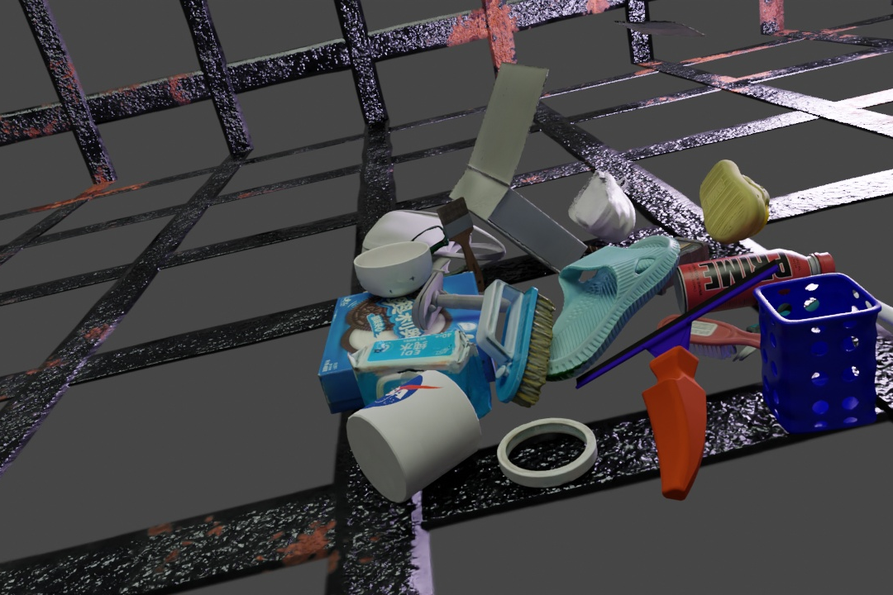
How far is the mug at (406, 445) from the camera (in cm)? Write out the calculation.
Opposite edges: (359, 468), (469, 400)
Actual size parallel to the image plane ≈ 12.3 cm
Apparent size = √((469 - 359)² + (468 - 400)²) = 129 px
Focal length ≈ 760 px
Distance = focal length · actual size / apparent size = 760 · 12.3 / 129 = 72.5 cm
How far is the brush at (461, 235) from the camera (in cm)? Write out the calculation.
Opposite edges: (450, 201), (481, 292)
Actual size parallel to the image plane ≈ 13.8 cm
Apparent size = √((481 - 450)² + (292 - 201)²) = 96 px
Distance = focal length · actual size / apparent size = 760 · 13.8 / 96 = 109.2 cm
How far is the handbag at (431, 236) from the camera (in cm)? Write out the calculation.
Opposite edges: (371, 227), (505, 254)
Actual size parallel to the image plane ≈ 22.1 cm
Apparent size = √((505 - 371)² + (254 - 227)²) = 137 px
Distance = focal length · actual size / apparent size = 760 · 22.1 / 137 = 122.6 cm
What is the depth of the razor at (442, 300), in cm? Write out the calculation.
Opposite edges: (412, 310), (509, 286)
Actual size parallel to the image plane ≈ 11.8 cm
Apparent size = √((509 - 412)² + (310 - 286)²) = 100 px
Distance = focal length · actual size / apparent size = 760 · 11.8 / 100 = 89.7 cm
